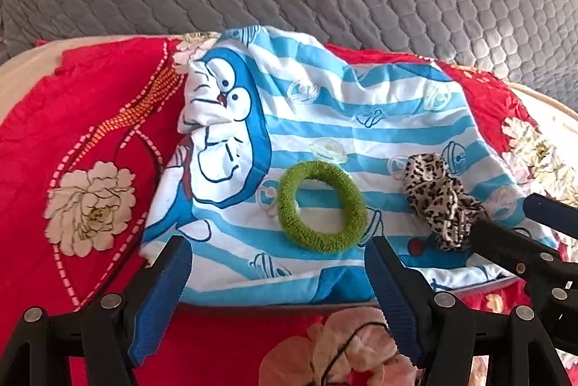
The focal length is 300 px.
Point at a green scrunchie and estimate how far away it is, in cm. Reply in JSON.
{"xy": [297, 230], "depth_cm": 21.2}
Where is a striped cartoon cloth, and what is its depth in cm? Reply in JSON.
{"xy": [270, 100], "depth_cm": 29.7}
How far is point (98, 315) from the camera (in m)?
0.064
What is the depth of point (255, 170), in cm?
26.5
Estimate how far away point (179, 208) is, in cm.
19.9
